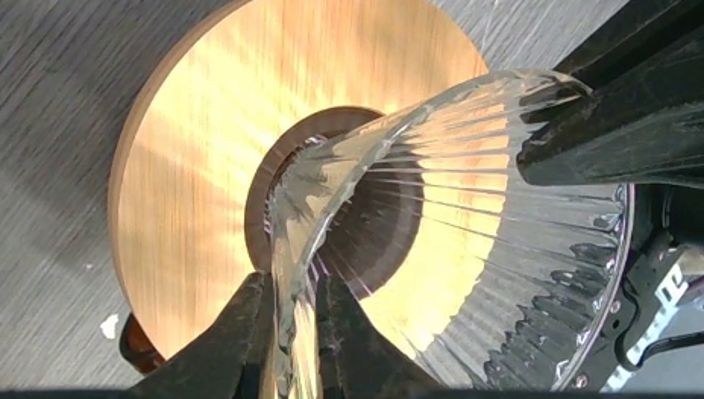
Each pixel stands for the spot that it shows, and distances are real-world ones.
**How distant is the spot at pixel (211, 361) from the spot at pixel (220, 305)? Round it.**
0.08m

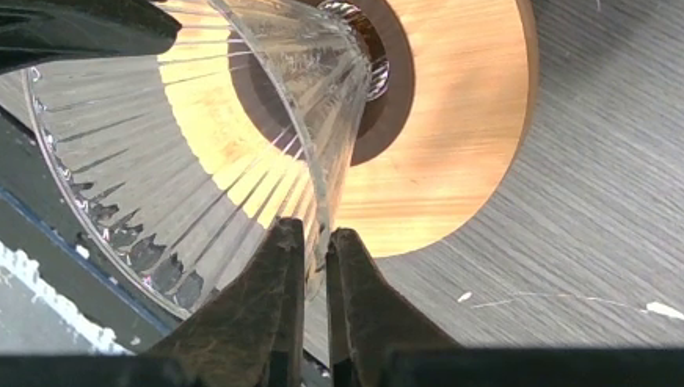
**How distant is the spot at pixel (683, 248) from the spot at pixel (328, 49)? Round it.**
0.17m

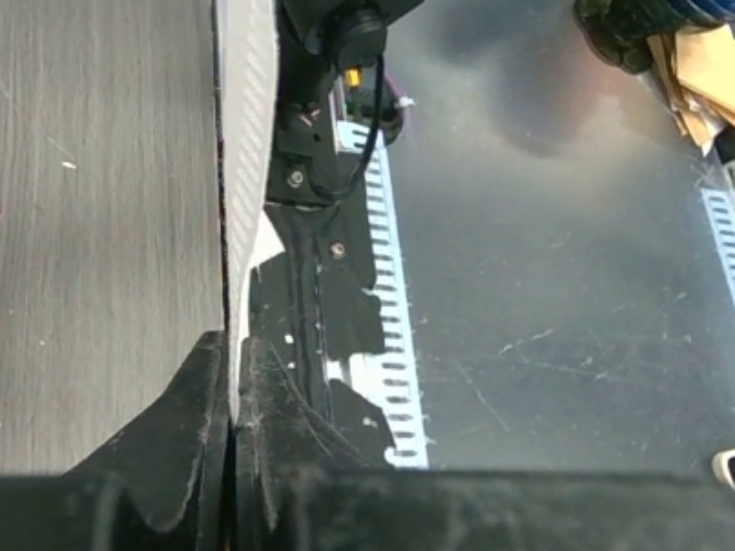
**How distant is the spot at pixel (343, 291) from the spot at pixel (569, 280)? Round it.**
0.20m

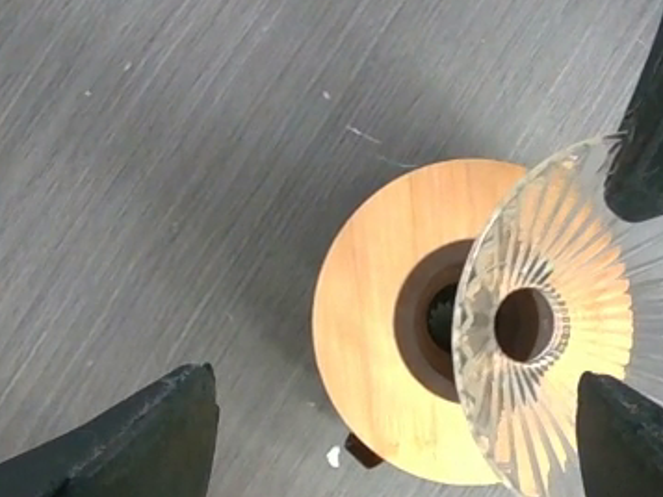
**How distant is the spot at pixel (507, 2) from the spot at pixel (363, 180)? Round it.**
0.11m

